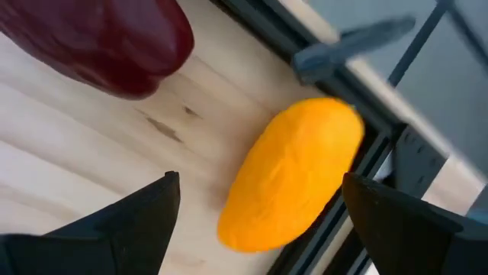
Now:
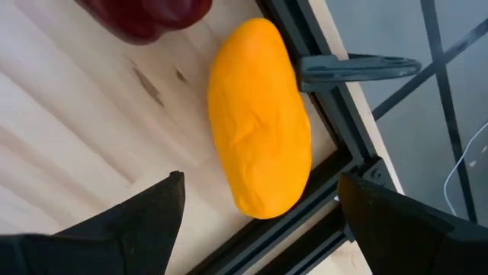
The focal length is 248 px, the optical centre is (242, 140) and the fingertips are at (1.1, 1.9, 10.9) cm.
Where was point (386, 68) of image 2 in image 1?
[380, 34]
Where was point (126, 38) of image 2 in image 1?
[130, 97]
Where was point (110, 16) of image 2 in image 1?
[112, 83]
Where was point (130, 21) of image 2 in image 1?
[128, 81]
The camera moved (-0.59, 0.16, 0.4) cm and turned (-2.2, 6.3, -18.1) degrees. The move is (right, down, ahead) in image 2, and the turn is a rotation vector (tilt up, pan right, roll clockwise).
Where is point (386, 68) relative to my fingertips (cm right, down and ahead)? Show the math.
Same point in image 1: (380, 34)
Lens distortion: small
Without the rotation = (380, 34) rotated by (2.2, -6.3, 18.1) degrees = (374, 71)
Disparity in x = 374 - 386 = -12 px
Pixels from centre = 374 - 242 = 132 px
Depth = (focal length * move right - pixels from centre * move ahead) / disparity = (248 * (-0.59) - 132 * 0.4) / (-12) = (-146.32 - 52.8) / (-12) = -199.12 / (-12) = 16.6 cm
Right of the camera ≈ 9.8 cm
Down from the camera ≈ -4.8 cm
From the fingertips = (right, down, depth) - fingertips = (9.8, -4.8, 16.6) - (1.1, 1.9, 10.9) = (8.7, -6.7, 5.7) cm
Between the fingers? no
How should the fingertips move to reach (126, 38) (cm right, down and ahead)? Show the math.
Same point in image 1: (130, 97)
Lens distortion: small
Without the rotation = (130, 97) rotated by (2.2, -6.3, 18.1) degrees = (117, 45)
Disparity in x = 117 - 126 = -9 px, too small to triangulate
Depth by eye ≈ 10.5 cm
Right of the camera = (x - centre x) * depth / focal length = (126 - 242) * 10.5 / 248 = -4.9 cm
Down from the camera = (y - centre y) * depth / focal length = (38 - 140) * 10.5 / 248 = -4.3 cm
From the fingertips = (right, down, depth) - fingertips = (-4.9, -4.3, 10.5) - (1.1, 1.9, 10.9) = (-6.0, -6.2, -0.4) cm
Between the fingers? no
